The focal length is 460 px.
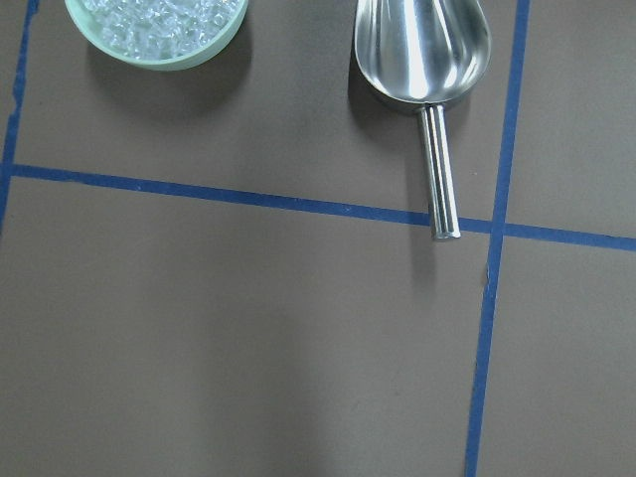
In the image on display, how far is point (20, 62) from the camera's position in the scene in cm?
37.9

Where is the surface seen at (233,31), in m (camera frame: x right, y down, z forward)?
(-0.063, -0.149, 0.334)

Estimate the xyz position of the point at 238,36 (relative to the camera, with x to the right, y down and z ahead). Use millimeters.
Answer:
(-65, -163, 373)

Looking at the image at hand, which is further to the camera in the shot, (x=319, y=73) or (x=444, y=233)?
(x=319, y=73)

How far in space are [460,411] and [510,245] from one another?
0.444 feet

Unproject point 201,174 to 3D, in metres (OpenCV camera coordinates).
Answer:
(-0.095, -0.051, 0.371)

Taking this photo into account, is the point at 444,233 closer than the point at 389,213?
Yes

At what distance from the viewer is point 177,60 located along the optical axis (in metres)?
0.317

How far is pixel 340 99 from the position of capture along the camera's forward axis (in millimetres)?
369

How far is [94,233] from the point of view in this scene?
1.223 ft

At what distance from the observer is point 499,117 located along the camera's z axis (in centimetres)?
36.4

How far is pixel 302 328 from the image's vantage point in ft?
1.196

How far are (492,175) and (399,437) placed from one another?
8.60 inches

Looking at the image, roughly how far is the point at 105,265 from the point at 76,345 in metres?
0.069

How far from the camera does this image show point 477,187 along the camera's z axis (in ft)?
1.191

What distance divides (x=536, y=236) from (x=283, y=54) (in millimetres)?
247

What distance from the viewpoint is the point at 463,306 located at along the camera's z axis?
0.360 meters

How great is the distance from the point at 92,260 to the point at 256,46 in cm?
21.9

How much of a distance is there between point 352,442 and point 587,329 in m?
0.203

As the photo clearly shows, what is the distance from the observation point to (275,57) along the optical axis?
372 mm
